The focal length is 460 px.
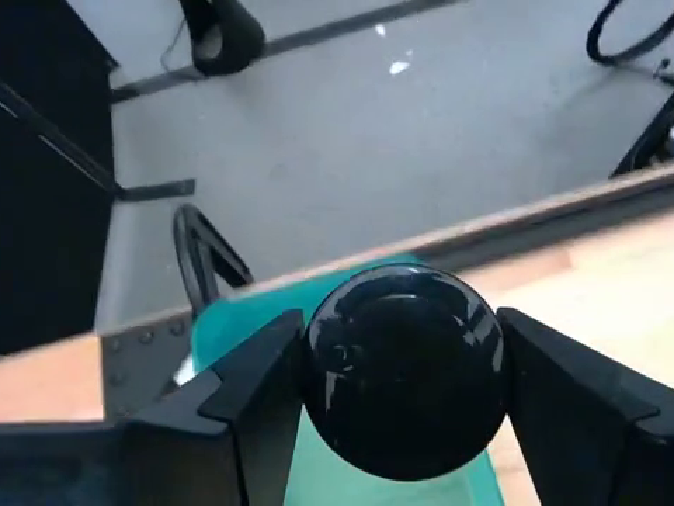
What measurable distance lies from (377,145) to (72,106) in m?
0.858

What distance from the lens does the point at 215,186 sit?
1.354m

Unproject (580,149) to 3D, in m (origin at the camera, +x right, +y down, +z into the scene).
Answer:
(0.671, -0.284, 1.221)

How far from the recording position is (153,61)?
5.173 feet

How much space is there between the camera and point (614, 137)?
1219mm

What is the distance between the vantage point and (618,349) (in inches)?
10.20

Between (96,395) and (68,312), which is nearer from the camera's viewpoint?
(96,395)

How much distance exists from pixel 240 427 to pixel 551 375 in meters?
0.052

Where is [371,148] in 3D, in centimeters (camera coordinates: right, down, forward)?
(10.2, -30.4, 132.5)

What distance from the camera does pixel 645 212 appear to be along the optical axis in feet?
0.914

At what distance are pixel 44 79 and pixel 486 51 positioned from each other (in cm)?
124.8

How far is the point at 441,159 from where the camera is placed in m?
1.275

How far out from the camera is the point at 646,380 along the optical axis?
2.67 inches

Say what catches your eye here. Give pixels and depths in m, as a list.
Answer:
- black-lidded jar [407, 368]: 0.088 m
- light teal tray [252, 316]: 0.235 m
- round black lid [407, 338]: 0.089 m

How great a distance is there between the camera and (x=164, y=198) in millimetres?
1357

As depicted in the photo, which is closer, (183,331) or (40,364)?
(183,331)

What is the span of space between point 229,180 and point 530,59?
977mm

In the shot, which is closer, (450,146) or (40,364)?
(40,364)
